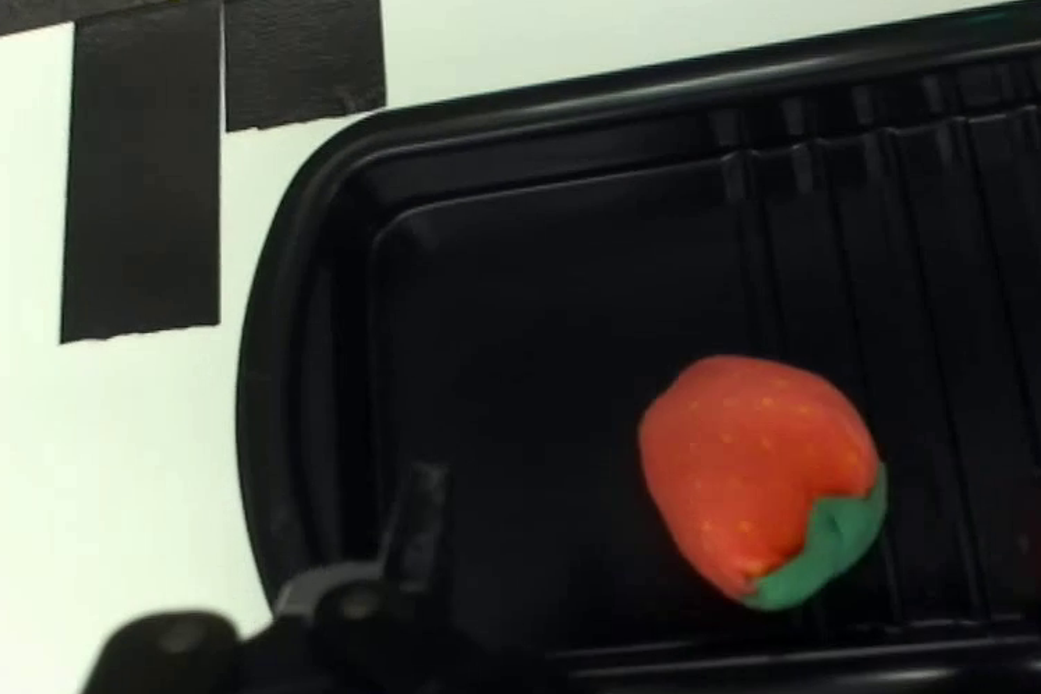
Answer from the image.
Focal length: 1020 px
**Question:** To tow the strawberry plush toy closer to the centre of the photo, which side of it should the rope be tied to, right or left?
**Answer:** Left

**Question:** Is a right pan the correct fix for the strawberry plush toy being off-centre?
**Answer:** Yes

